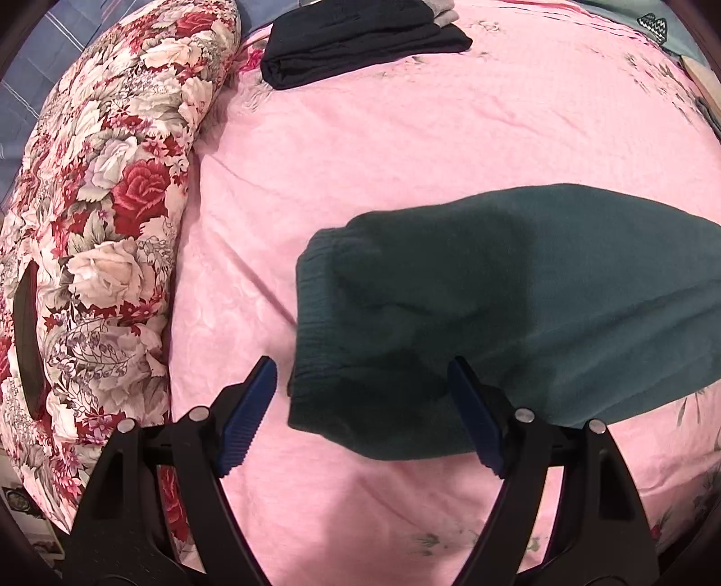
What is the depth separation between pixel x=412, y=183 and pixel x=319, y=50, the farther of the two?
Roughly 0.028 meters

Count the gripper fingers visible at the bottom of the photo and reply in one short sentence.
There are two gripper fingers.

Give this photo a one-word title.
Laundry

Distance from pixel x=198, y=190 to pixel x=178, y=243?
Roughly 0.058 meters

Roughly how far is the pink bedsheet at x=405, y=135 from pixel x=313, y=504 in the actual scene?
Roughly 0.260 meters

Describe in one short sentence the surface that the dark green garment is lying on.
It is lying on a pink sheet with a floral pattern.

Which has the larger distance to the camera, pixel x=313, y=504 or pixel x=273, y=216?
Pixel x=273, y=216

